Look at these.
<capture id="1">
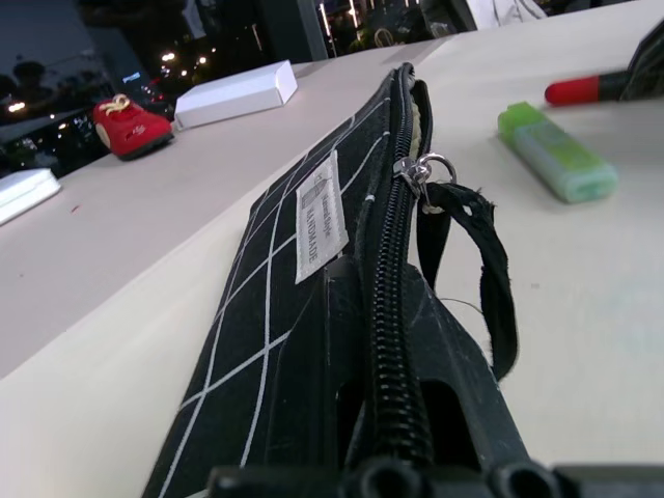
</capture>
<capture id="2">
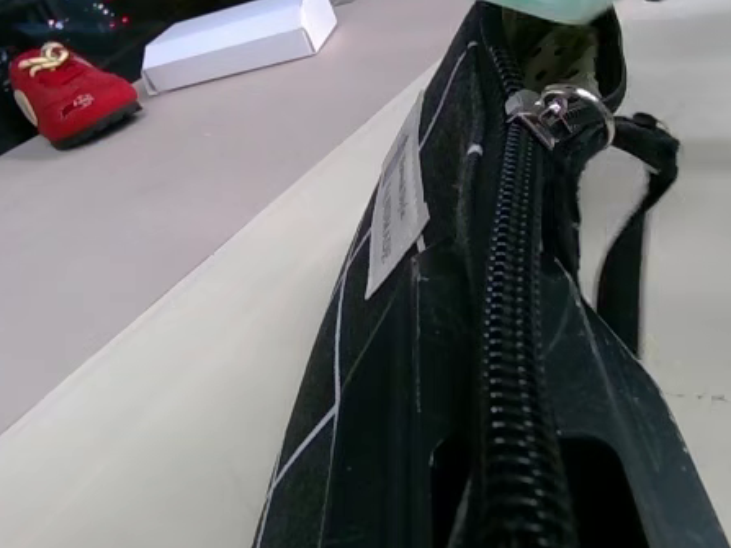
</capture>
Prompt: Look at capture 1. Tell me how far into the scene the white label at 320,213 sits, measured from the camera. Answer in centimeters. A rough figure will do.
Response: Estimated at 15 cm.

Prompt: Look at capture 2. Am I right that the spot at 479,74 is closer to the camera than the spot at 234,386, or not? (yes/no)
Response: yes

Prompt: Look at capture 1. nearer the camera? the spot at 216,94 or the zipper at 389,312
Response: Going with the zipper at 389,312.

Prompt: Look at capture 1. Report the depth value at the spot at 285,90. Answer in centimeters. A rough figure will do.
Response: The spot at 285,90 sits about 56 cm away.

